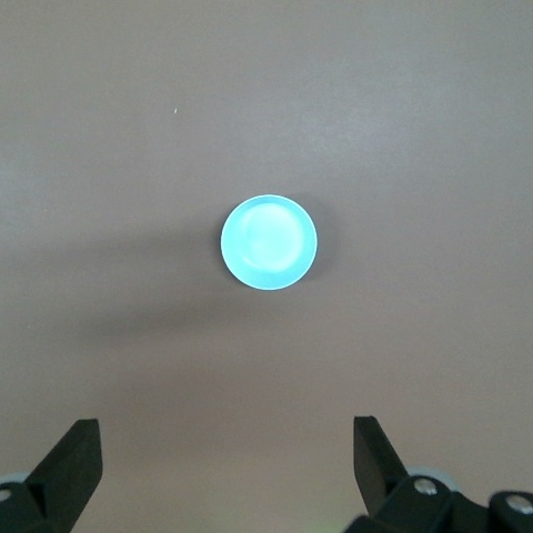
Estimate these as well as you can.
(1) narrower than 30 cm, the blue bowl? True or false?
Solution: true
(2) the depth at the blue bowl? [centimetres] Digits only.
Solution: 57.6
